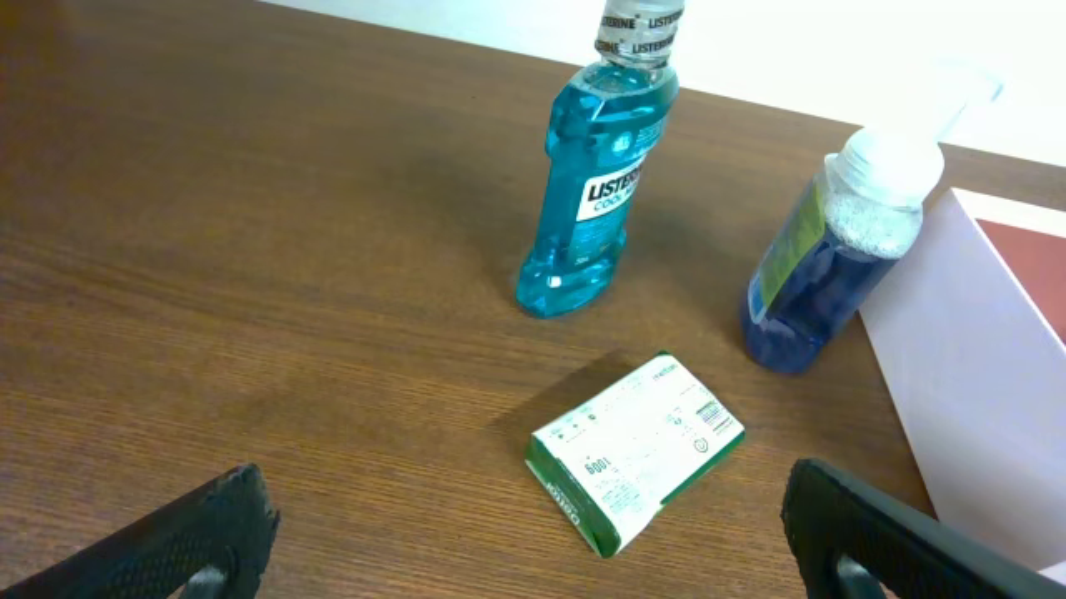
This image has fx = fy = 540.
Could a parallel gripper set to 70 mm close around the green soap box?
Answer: Yes
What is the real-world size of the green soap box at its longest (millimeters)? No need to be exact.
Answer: ~88 mm
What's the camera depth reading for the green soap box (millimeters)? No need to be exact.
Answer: ~227 mm
